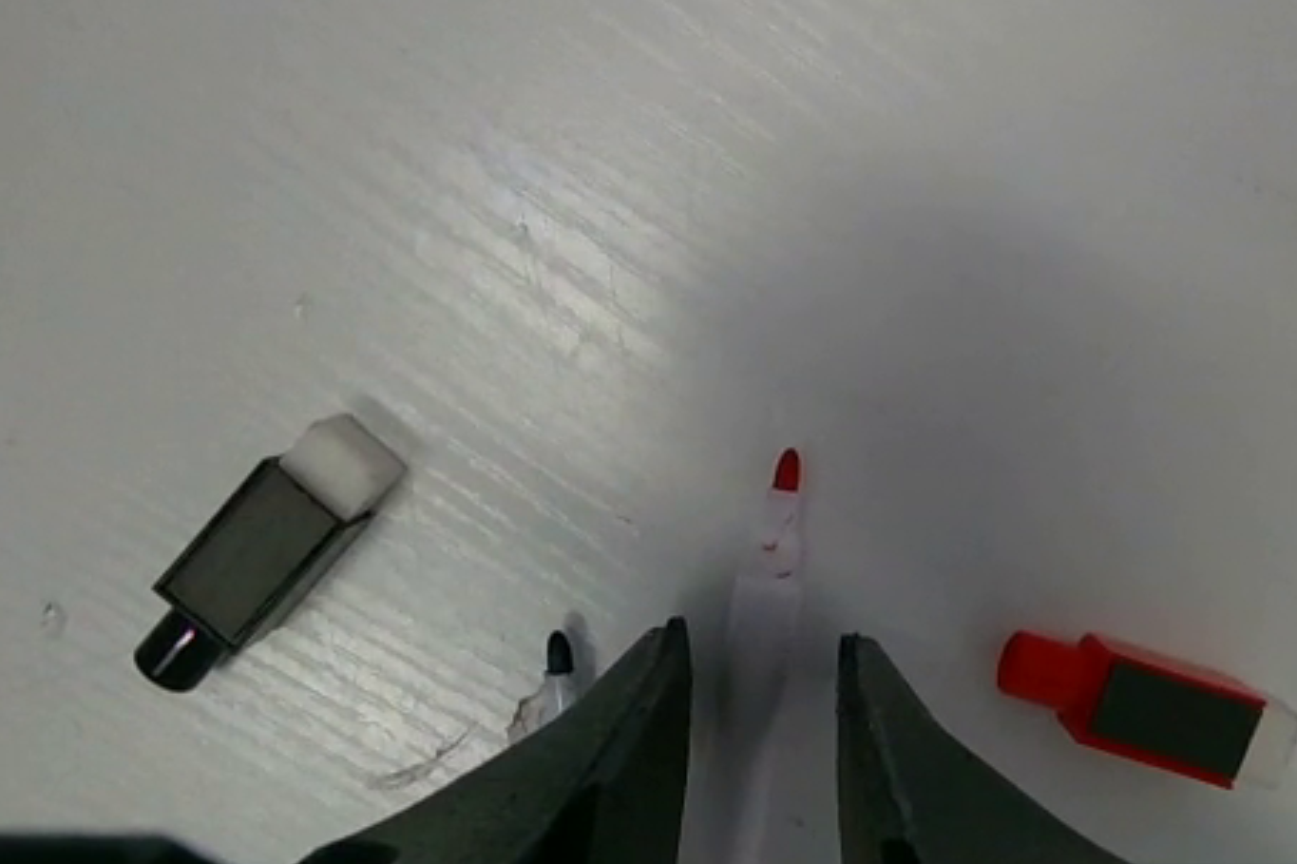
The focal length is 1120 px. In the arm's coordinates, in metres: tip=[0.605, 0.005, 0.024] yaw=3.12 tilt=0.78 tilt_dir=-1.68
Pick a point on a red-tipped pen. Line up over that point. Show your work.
Red-tipped pen: at (756, 588)
Spot straight below the gripper: (762, 649)
Gap right in the image ≈ 0.000 m
Gap up in the image ≈ 0.008 m
Image right, in the arm's axes = (cos(yaw), sin(yaw)) = (cos(3.12), sin(3.12)) = (-1.000, 0.022)
Image up, in the arm's axes = (-sin(yaw), cos(yaw)) = (-0.022, -1.000)
Move = gap right × image right + gap up × image up = 0.000 × (-1.000, 0.022) + 0.008 × (-0.022, -1.000) = (0.000, -0.008) m
New position = tip + move = (0.605, 0.005) + (0.000, -0.008) = (0.605, -0.003) m
Distance to move = √(0.000² + (-0.008)²) = 0.008 m
Lined up before moving (within 0.02 m)? 0.008 < 0.02, so yes
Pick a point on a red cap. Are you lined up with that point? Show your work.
Red cap: at (1155, 708)
Spot straight below the gripper: (762, 649)
Gap right in the image ≈ 0.052 m
Gap up in the image ≈ -0.006 m
Image right, in the arm's axes = (cos(yaw), sin(yaw)) = (cos(3.12), sin(3.12)) = (-1.000, 0.022)
Image up, in the arm's axes = (-sin(yaw), cos(yaw)) = (-0.022, -1.000)
Move = gap right × image right + gap up × image up = 0.052 × (-1.000, 0.022) + (-0.006) × (-0.022, -1.000) = (-0.052, 0.007) m
New position = tip + move = (0.605, 0.005) + (-0.052, 0.007) = (0.553, 0.012) m
Distance to move = √((-0.052)² + 0.007²) = 0.052 m
Lined up (within 0.02 m)? 0.052 ≥ 0.02, so no
